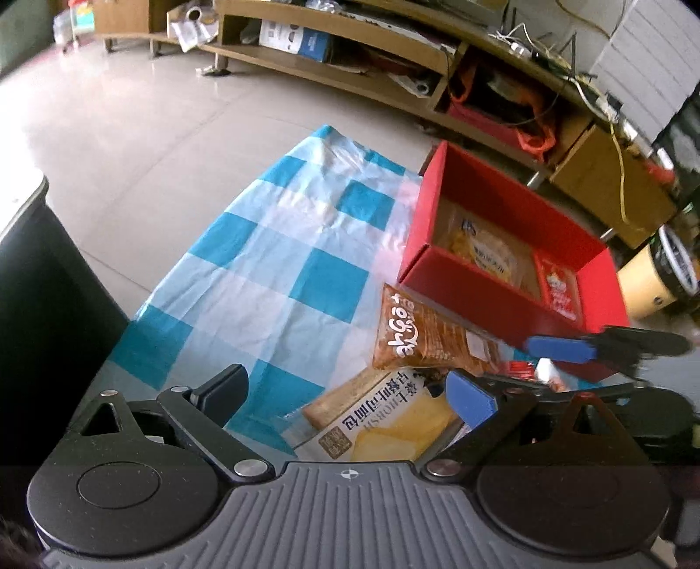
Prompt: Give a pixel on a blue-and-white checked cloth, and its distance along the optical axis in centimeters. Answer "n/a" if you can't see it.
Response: (280, 245), 28.0 cm

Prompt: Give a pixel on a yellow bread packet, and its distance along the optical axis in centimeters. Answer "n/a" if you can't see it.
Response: (390, 420), 21.2 cm

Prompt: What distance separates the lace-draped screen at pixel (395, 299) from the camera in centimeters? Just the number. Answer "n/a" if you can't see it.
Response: n/a

